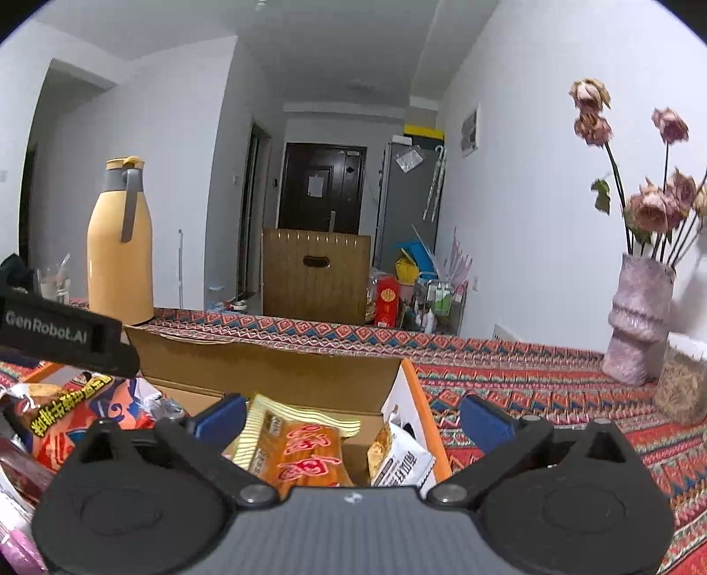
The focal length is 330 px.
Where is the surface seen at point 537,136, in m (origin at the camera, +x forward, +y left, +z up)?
(1.076, -0.773, 0.769)

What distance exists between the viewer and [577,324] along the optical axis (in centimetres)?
85.0

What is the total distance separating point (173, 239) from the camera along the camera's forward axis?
2537 millimetres

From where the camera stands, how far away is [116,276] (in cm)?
47.1

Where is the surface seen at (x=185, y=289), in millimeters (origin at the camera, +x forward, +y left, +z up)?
(2658, 1508, 264)

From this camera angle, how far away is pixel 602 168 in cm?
69.5

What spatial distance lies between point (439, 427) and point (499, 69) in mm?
2039

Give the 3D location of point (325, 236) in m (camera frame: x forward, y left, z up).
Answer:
(1.171, 0.107, 0.299)

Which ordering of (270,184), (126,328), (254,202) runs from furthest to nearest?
(270,184), (254,202), (126,328)

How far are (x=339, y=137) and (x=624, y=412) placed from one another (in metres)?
4.892

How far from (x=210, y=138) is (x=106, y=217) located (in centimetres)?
244.1

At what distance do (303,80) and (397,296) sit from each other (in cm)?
322.1

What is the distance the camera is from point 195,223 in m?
2.508

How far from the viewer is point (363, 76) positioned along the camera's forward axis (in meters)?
3.051

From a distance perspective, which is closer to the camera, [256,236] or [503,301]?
[503,301]

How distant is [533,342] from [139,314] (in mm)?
1236

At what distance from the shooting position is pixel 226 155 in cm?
262.3

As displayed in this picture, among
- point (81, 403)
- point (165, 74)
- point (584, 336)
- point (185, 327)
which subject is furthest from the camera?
point (165, 74)

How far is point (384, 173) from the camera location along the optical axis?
2849 mm

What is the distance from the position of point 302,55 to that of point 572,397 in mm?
3702

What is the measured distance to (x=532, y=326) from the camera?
1.140m

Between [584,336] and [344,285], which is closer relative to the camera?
[584,336]

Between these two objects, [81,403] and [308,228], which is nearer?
[81,403]
